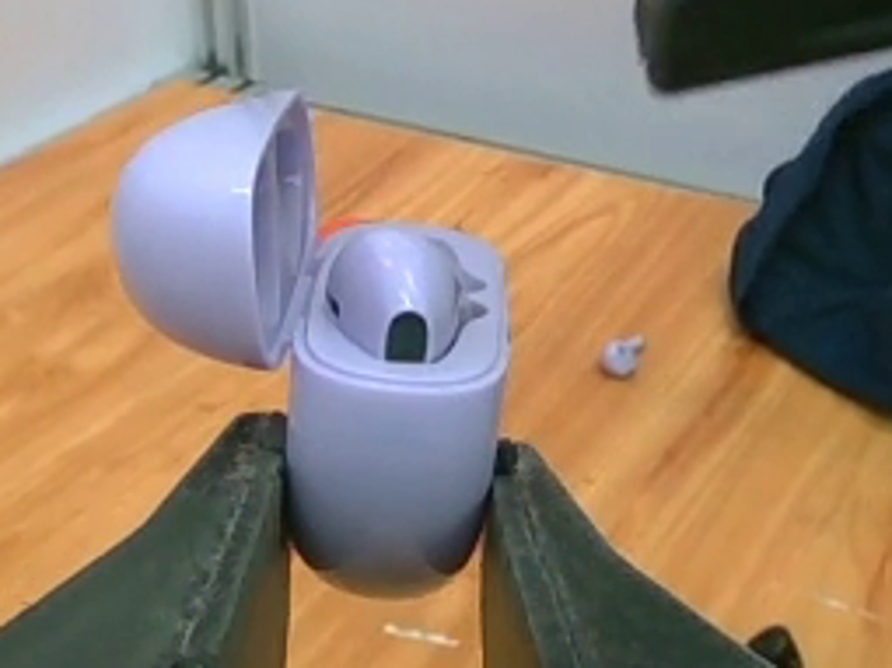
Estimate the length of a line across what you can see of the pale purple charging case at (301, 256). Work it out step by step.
Real size ~ 4.7 cm
Opposite edges: (206, 111), (477, 523)
Apparent size = sqrt((477 - 206)**2 + (523 - 111)**2) = 493 px
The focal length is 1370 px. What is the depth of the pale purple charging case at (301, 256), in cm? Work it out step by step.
Depth = focal length * real size / apparent size = 1370 * 4.7 / 493 = 13.1 cm
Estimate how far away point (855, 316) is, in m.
0.59
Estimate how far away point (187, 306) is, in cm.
12.5
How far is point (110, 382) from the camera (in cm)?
60.7
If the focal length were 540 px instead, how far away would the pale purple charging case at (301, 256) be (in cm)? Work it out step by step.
Depth = focal length * real size / apparent size = 540 * 4.7 / 493 = 5.1 cm
